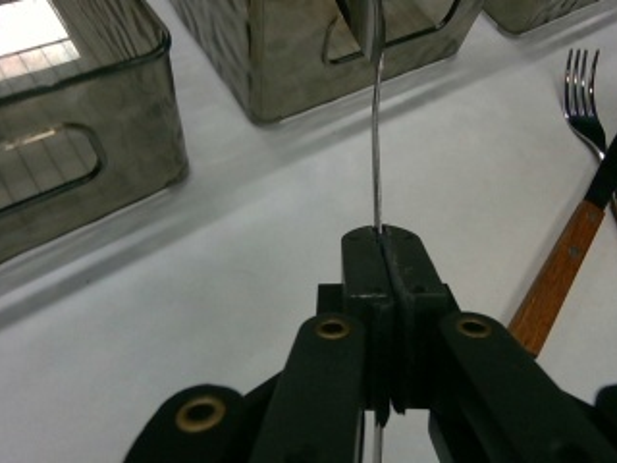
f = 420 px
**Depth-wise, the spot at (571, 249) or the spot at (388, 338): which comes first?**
spot at (388, 338)

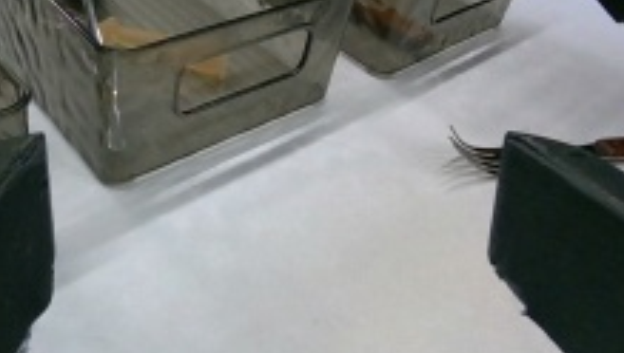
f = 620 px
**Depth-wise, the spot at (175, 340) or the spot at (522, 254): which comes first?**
spot at (522, 254)

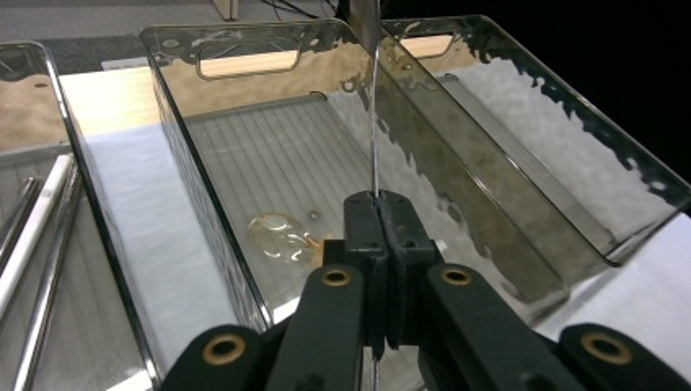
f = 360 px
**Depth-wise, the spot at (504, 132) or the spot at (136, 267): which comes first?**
spot at (136, 267)

